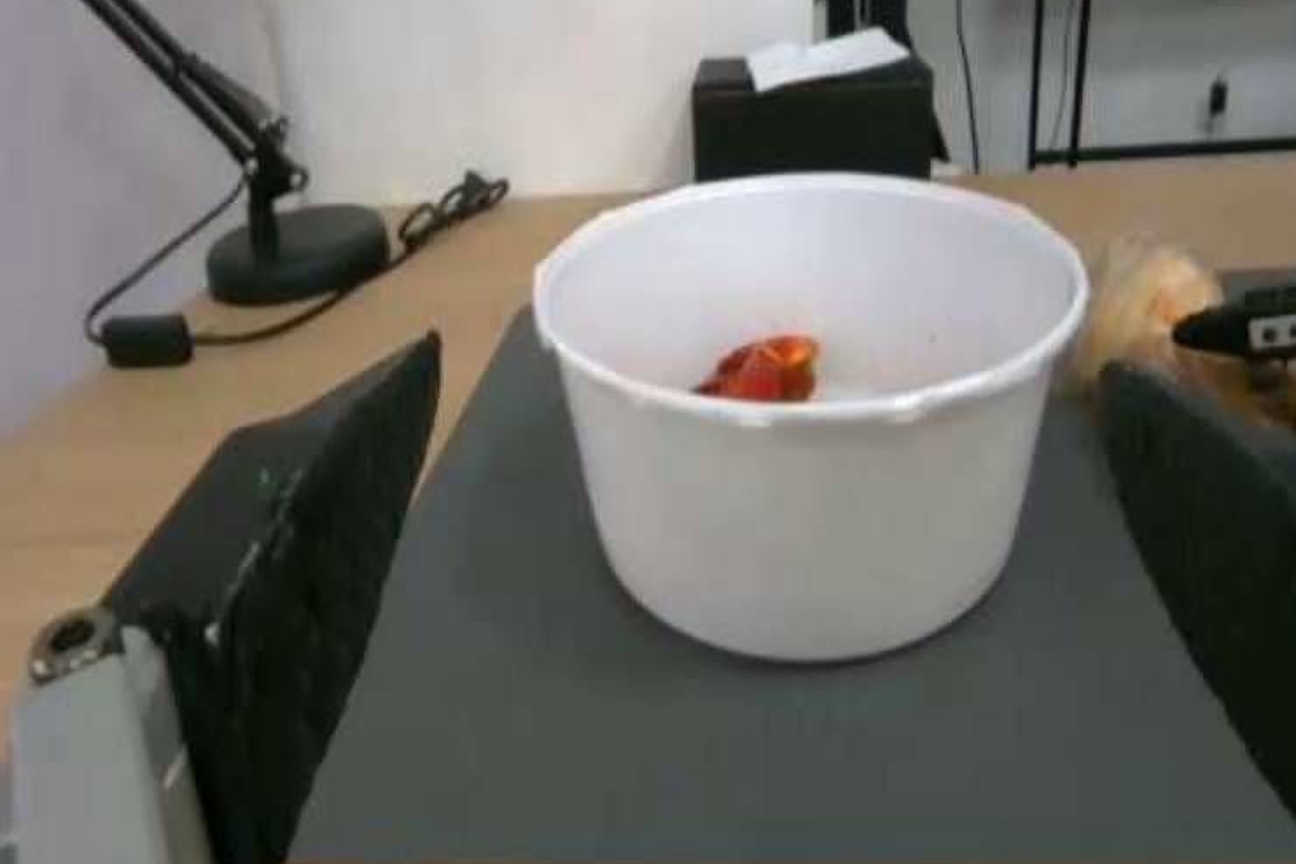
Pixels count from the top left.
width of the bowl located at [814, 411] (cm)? Just about 17.1 cm.
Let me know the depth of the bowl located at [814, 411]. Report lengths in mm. Around 258 mm.
